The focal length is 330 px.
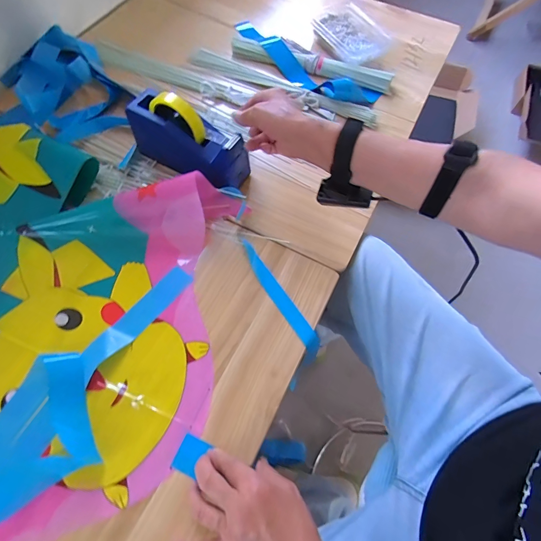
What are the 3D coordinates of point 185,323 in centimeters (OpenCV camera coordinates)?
(-12.3, 7.7, 48.2)

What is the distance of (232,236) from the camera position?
1.794ft

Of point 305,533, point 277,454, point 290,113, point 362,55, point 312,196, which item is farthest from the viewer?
point 277,454

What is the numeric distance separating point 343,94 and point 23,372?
71.1 centimetres

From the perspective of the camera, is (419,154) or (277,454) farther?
(277,454)

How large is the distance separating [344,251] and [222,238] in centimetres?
20.0

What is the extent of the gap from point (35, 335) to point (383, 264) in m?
0.522

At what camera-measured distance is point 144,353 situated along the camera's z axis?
1.519 ft

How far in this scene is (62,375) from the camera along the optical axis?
41.8 centimetres

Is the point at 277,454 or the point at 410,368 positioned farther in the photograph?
the point at 277,454

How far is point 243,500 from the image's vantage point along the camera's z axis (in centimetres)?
34.0

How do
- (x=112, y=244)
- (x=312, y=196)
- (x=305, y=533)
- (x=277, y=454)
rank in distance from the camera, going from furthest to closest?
(x=277, y=454) → (x=312, y=196) → (x=112, y=244) → (x=305, y=533)

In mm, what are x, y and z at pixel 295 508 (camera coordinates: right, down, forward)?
(26, 246, 342)

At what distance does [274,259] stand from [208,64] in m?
0.491

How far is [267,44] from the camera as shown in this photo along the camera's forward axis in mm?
732

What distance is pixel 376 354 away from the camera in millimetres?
506

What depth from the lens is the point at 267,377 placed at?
45.5 cm

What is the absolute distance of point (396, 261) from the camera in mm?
537

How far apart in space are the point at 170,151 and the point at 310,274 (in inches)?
12.21

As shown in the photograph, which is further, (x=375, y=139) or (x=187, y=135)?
(x=187, y=135)

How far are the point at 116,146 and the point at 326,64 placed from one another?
469mm

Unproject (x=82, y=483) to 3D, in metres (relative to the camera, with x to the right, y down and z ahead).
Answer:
(-0.224, 0.253, 0.394)

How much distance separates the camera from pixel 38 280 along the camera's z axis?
495 millimetres
